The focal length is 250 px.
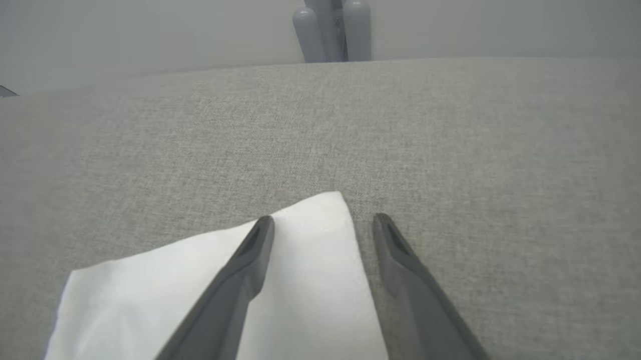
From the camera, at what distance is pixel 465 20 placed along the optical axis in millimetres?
326

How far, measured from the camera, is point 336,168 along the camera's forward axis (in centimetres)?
13.2

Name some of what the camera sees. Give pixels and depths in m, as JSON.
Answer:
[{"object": "grey post", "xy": [332, 30], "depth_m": 0.381}, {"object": "white sleeve", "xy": [300, 270], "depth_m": 0.104}]

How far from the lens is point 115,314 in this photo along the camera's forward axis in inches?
4.10

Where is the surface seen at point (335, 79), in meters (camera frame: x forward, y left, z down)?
(0.170, -0.010, -0.067)

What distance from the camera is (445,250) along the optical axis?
106mm

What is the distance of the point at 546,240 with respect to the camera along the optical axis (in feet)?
0.336

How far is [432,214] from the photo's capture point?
11.4cm

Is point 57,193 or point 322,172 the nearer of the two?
point 322,172

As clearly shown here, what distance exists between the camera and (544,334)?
0.089 metres

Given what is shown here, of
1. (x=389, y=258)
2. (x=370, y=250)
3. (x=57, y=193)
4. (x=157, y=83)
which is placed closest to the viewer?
(x=389, y=258)

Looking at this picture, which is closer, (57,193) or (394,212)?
(394,212)

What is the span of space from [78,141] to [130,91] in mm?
55

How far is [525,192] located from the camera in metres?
0.112

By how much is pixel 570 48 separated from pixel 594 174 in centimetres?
34.6

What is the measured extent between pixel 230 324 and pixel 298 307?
40mm

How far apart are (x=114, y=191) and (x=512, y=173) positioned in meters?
0.220

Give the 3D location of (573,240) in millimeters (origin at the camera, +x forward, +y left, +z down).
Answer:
(101, -108, 27)
